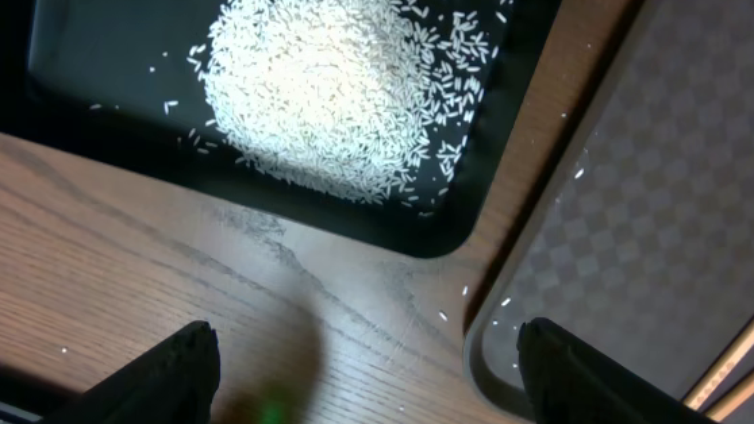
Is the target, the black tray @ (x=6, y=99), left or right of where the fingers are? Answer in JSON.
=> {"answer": "left"}
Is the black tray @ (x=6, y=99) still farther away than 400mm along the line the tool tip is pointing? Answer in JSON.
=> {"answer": false}
